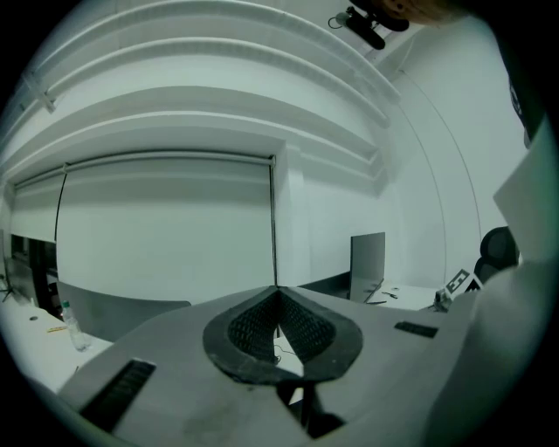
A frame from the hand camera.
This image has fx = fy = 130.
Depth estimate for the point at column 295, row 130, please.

796 millimeters.

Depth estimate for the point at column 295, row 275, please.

616 millimeters.

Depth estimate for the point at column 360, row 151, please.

1091 millimeters.

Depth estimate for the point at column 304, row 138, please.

815 millimeters.

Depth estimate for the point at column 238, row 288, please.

705 millimeters.

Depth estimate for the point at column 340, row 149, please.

963 millimeters.

